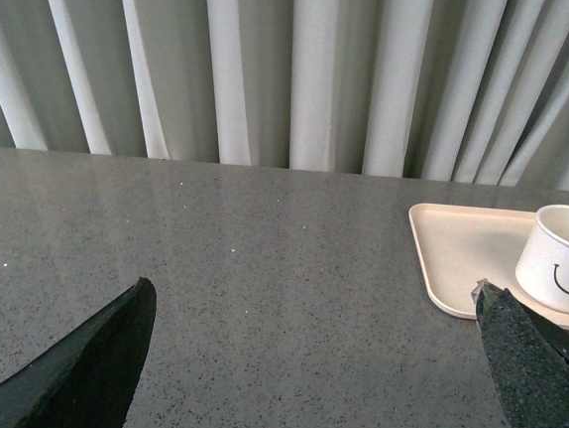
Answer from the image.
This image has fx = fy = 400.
1. how much further is the spot at column 396, row 160 than the spot at column 69, row 223 from the cam
A: 24.7cm
B: 14.1cm
B
2. how much further is the spot at column 252, row 165 than the mug seen at column 561, row 259 from the cam
A: 132.0cm
B: 66.0cm
C: 33.0cm
D: 16.5cm
C
3. how much further is the spot at column 128, row 201 than the plate seen at column 455, row 255 from the cam
A: 35.4cm
B: 10.1cm
C: 19.0cm
D: 66.3cm
B
4. 40cm — is the spot at column 116, row 49 closer than that to the camera?
A: Yes
B: No
B
5. Check whether the distance from the camera to the spot at column 393, row 126 exceeds 100cm.
A: Yes
B: No
B
6. Depth reading at the spot at column 408, row 141?
A: 41.9cm
B: 70.3cm
B
